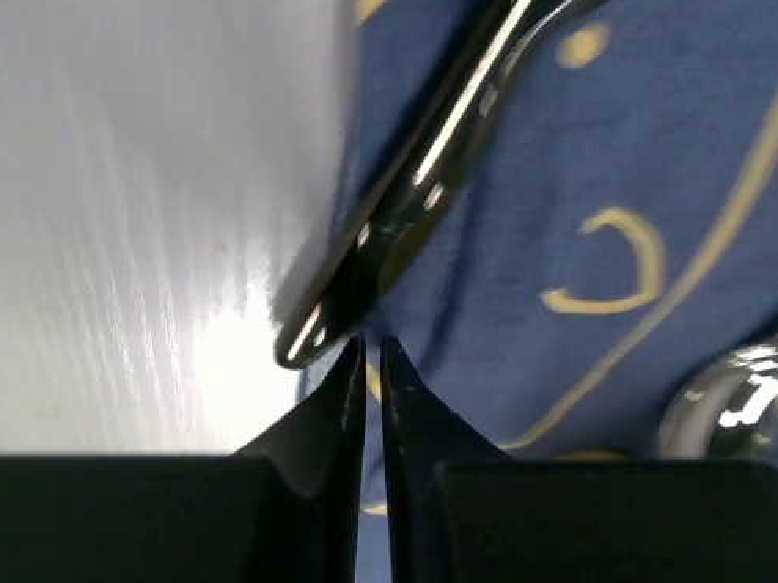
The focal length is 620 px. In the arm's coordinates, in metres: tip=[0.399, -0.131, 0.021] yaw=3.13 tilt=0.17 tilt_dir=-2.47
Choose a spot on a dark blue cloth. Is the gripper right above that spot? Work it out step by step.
Dark blue cloth: at (646, 134)
Where the gripper would land: (367, 329)
Offset right in the image ≈ 0.055 m
Offset up in the image ≈ 0.053 m
Image right, in the arm's axes = (cos(yaw), sin(yaw)) = (cos(3.13), sin(3.13)) = (-1.000, 0.012)
Image up, in the arm's axes = (-sin(yaw), cos(yaw)) = (-0.012, -1.000)
Move = offset right × image right + offset up × image up = 0.055 × (-1.000, 0.012) + 0.053 × (-0.012, -1.000) = (-0.056, -0.052) m
Goal = tip + move = (0.399, -0.131) + (-0.056, -0.052) = (0.343, -0.183) m
Length of the move = √((-0.056)² + (-0.052)²) = 0.076 m
Lined up (within 0.02 m)? 0.076 ≥ 0.02, so no
